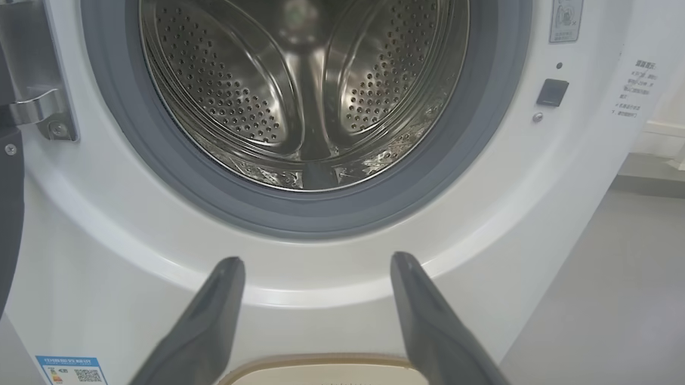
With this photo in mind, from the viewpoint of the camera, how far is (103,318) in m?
0.360

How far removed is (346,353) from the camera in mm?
439

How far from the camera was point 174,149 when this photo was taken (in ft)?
1.018

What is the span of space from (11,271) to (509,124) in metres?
0.410

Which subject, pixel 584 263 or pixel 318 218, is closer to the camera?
pixel 318 218

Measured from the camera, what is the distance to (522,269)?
40.9cm

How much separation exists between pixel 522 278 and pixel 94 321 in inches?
18.30

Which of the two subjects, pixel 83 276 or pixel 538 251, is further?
pixel 538 251

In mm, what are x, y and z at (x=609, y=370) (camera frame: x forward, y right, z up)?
(648, 485, -322)

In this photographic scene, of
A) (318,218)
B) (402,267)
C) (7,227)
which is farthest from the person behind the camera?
(318,218)

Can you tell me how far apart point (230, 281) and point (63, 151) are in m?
0.286

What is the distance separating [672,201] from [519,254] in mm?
1410

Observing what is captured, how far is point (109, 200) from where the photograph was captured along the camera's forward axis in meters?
0.317

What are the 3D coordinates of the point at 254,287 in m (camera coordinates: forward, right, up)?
(0.387, -0.093, -0.103)

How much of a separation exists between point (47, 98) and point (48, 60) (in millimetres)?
27

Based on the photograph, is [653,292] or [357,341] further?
[653,292]

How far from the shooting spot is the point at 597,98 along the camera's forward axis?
324 mm

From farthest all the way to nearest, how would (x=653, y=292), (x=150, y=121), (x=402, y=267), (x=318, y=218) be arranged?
1. (x=653, y=292)
2. (x=318, y=218)
3. (x=150, y=121)
4. (x=402, y=267)

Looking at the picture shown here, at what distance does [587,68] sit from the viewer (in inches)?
12.63

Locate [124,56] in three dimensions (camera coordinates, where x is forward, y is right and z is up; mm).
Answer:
(271, -159, 99)

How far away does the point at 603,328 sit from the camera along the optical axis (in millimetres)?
745

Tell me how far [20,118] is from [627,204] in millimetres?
1600

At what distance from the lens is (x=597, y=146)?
1.122 feet
